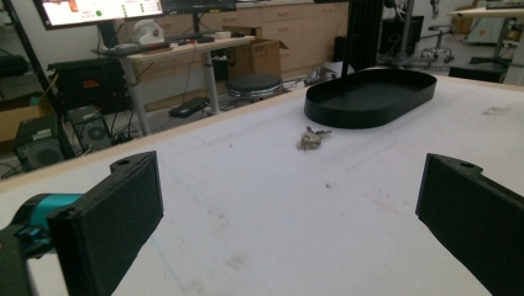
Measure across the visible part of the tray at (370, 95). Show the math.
True size ≈ 22.2 cm
Edges: (305, 99), (430, 99)
Size in pixels = 430 − 305 = 125 px
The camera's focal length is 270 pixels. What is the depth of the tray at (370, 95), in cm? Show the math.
Depth = focal length × true size ÷ size in pixels = 270 × 22.2 ÷ 125 = 48.0 cm
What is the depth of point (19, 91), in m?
2.291
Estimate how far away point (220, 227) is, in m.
0.242
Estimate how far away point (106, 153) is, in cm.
43.1
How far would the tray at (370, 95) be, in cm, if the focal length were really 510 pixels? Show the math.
Depth = focal length × true size ÷ size in pixels = 510 × 22.2 ÷ 125 = 90.6 cm
